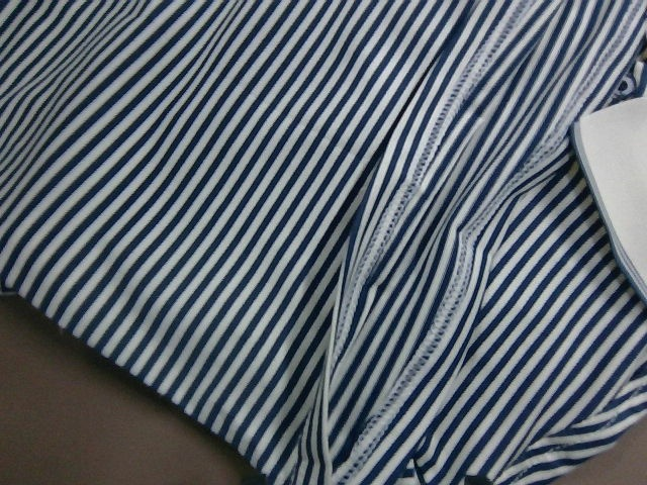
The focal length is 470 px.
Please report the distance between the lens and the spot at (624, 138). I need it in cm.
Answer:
20.3
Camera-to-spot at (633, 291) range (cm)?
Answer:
19.5
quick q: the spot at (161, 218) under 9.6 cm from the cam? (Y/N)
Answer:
N.
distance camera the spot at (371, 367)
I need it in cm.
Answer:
18.3
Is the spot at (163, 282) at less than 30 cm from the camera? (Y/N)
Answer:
Y.
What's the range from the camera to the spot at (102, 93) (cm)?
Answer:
20.3
